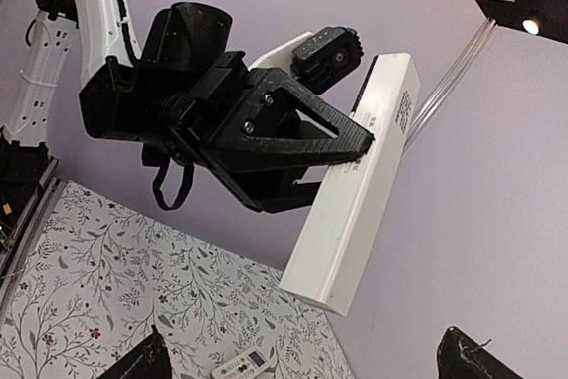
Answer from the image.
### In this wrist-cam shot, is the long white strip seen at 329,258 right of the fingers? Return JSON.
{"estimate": true}

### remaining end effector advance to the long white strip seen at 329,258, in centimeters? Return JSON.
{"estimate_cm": 4.8}

